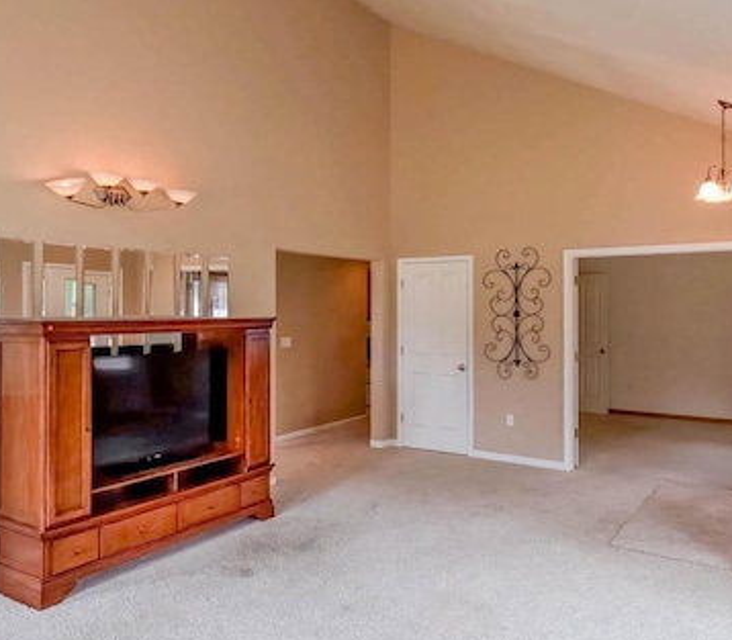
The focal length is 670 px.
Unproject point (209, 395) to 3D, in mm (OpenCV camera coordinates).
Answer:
(-1059, 518, 4683)

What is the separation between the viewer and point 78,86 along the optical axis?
4.22 meters

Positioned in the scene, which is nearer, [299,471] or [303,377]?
[299,471]

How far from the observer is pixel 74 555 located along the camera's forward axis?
11.8ft

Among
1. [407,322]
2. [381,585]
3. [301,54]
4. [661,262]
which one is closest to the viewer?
[381,585]

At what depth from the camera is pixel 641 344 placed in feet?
29.2

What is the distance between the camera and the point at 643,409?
8.90m

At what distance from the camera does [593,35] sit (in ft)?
12.5

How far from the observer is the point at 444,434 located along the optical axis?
6728mm

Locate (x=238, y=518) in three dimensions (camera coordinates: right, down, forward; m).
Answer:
(-0.84, 1.32, 4.55)

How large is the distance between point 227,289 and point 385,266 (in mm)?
2249

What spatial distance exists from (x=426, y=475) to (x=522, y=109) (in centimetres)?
348

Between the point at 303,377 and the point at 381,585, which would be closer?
the point at 381,585

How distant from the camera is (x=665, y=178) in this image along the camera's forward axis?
5.40m

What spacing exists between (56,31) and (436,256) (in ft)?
12.5

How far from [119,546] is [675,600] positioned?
2981mm

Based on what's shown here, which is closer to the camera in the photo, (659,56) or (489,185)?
(659,56)

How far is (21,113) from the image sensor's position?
394 centimetres

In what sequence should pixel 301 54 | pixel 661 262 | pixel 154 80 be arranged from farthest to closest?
pixel 661 262, pixel 301 54, pixel 154 80

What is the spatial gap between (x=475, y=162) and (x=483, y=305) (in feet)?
4.61

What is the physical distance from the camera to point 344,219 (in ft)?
21.0

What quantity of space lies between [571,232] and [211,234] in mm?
3128

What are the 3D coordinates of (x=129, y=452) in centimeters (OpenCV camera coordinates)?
(-139, 79, 409)
